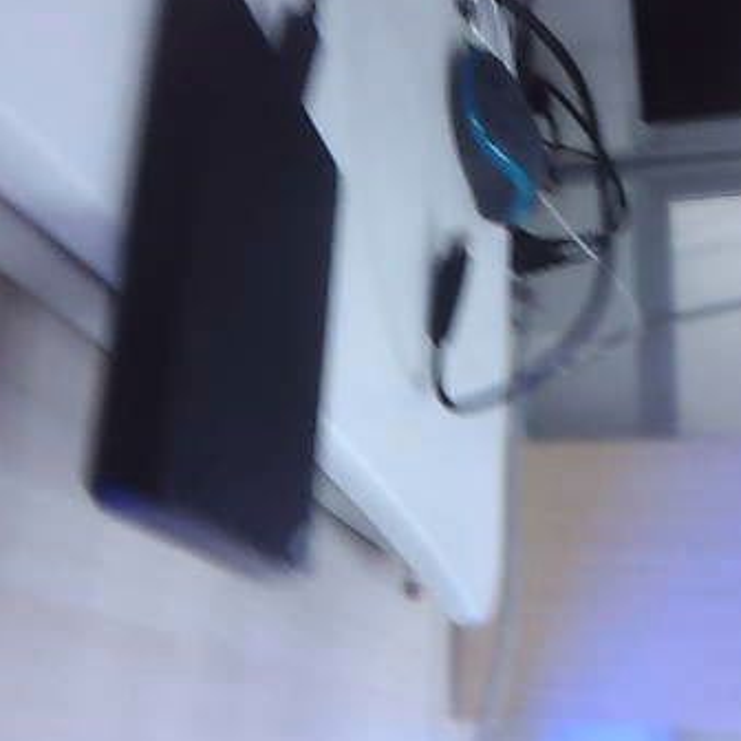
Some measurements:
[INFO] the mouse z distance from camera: 0.503 m.
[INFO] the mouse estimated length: 0.095 m.
